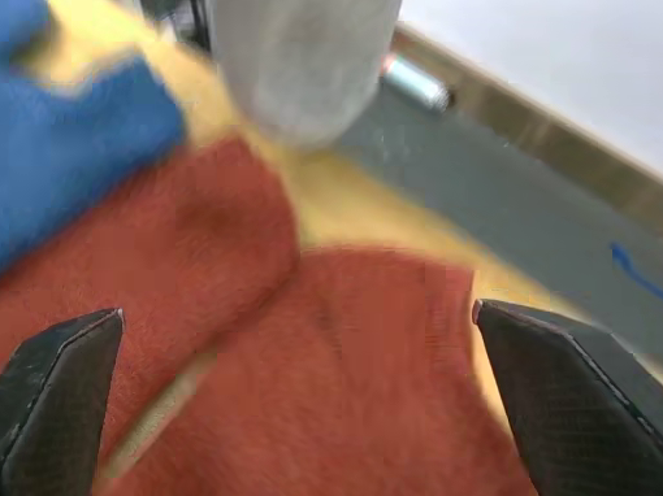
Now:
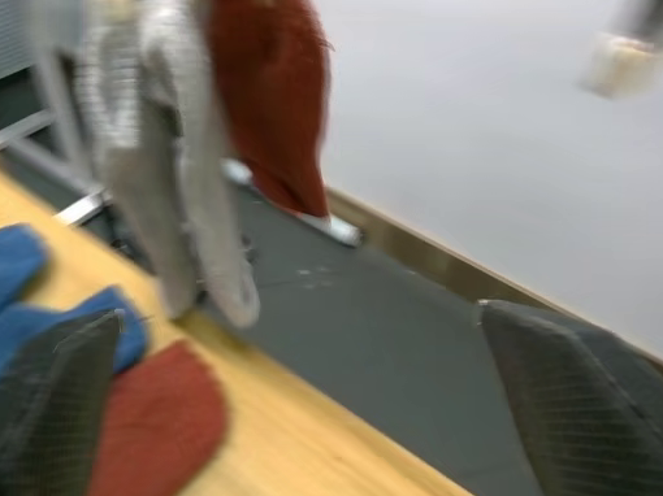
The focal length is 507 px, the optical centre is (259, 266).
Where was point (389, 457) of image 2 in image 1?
hidden
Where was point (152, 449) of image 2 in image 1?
[178, 279]
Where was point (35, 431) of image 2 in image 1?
on the gripper
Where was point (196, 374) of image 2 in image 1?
[254, 175]
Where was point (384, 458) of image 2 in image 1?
hidden
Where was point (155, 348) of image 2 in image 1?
[193, 139]
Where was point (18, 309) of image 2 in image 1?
[3, 81]
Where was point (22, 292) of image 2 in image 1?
[12, 62]
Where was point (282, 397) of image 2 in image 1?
[389, 221]
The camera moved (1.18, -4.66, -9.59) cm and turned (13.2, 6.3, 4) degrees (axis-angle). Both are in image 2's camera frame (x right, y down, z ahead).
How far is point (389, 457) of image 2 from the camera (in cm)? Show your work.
In image 1: hidden, so can't triangulate
Estimated depth ≈ 23.9 cm
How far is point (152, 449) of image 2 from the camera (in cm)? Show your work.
In image 1: (178, 279)
Lens distortion: small
Without the rotation = (178, 279) rotated by (-13.2, -6.3, -4) degrees = (121, 409)
Disparity in y = 409 − 449 = -40 px
Pixels from centre = 409 − 266 = 143 px
Depth = (focal length × move down − pixels from centre × move ahead) ÷ disparity = (507 × (-4.66) − 143 × (-9.59)) ÷ (-40) = (-2362.62 − (-1371.37)) ÷ (-40) = -991.25 ÷ (-40) = 24.8 cm
